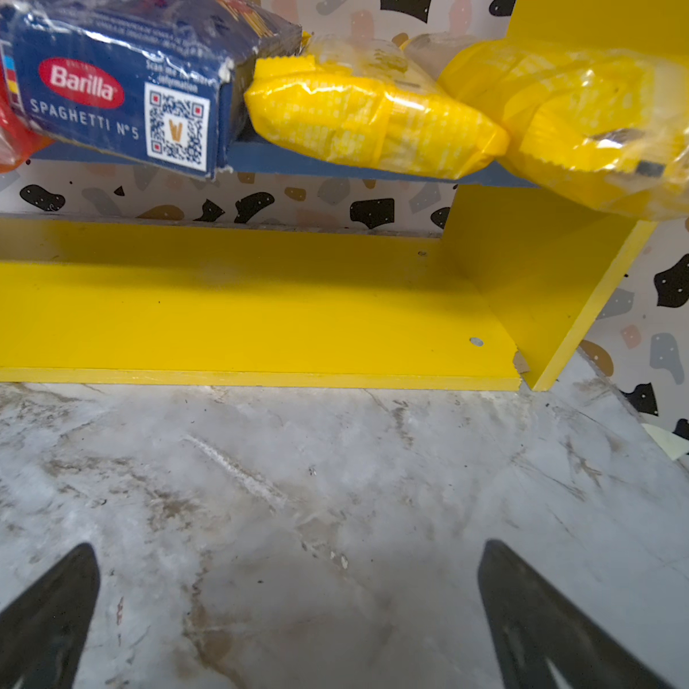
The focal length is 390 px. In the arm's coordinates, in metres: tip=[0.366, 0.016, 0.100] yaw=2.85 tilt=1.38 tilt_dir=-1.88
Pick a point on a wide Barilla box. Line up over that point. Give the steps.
Wide Barilla box: at (128, 77)
Spot straight below the gripper: (269, 676)
Error right in the image ≈ -0.052 m
Error up in the image ≈ 0.093 m
Image right, in the arm's axes = (cos(yaw), sin(yaw)) = (cos(2.85), sin(2.85)) = (-0.958, 0.287)
Image up, in the arm's axes = (-sin(yaw), cos(yaw)) = (-0.287, -0.958)
Move = error right * image right + error up * image up = -0.052 * (-0.958, 0.287) + 0.093 * (-0.287, -0.958) = (0.023, -0.104) m
New position = tip + move = (0.366, 0.016) + (0.023, -0.104) = (0.389, -0.088) m
Length of the move = sqrt(0.023^2 + (-0.104)^2) = 0.107 m
Lined up before moving (within 0.02 m)? 0.107 >= 0.02, so no
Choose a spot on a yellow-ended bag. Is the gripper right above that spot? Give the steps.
Yellow-ended bag: at (342, 104)
Spot straight below the gripper: (269, 676)
Error right in the image ≈ 0.015 m
Error up in the image ≈ 0.105 m
Image right, in the arm's axes = (cos(yaw), sin(yaw)) = (cos(2.85), sin(2.85)) = (-0.958, 0.287)
Image up, in the arm's axes = (-sin(yaw), cos(yaw)) = (-0.287, -0.958)
Move = error right * image right + error up * image up = 0.015 * (-0.958, 0.287) + 0.105 * (-0.287, -0.958) = (-0.045, -0.096) m
New position = tip + move = (0.366, 0.016) + (-0.045, -0.096) = (0.321, -0.080) m
Length of the move = sqrt((-0.045)^2 + (-0.096)^2) = 0.106 m
Lined up (within 0.02 m)? 0.106 >= 0.02, so no
